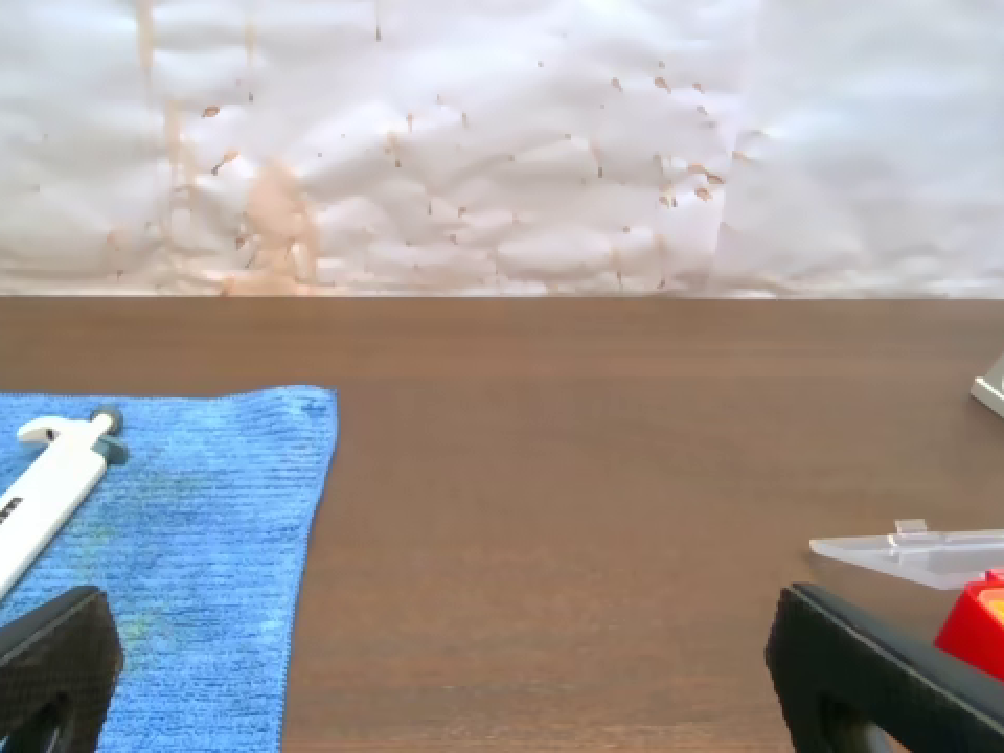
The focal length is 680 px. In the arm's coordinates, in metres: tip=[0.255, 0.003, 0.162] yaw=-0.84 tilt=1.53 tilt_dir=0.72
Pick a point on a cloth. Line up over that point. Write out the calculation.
Cloth: pixel (183, 536)
Going straight down, the gripper lands: below the image
Offset right in the image ≈ -0.134 m
Offset up in the image ≈ 0.191 m
Image right, in the arm's axes = (cos(yaw), sin(yaw)) = (cos(-0.84), sin(-0.84)) = (0.667, -0.745)
Image up, in the arm's axes = (-sin(yaw), cos(yaw)) = (0.745, 0.667)
Move = offset right · image right + offset up · image up = -0.134 · (0.667, -0.745) + 0.191 · (0.745, 0.667) = (0.053, 0.227) m
New position = tip + move = (0.255, 0.003) + (0.053, 0.227) = (0.308, 0.230) m
Length of the move = √(0.053² + 0.227²) = 0.233 m
Lined up before moving (within 0.02 m)? 0.233 ≥ 0.02, so no
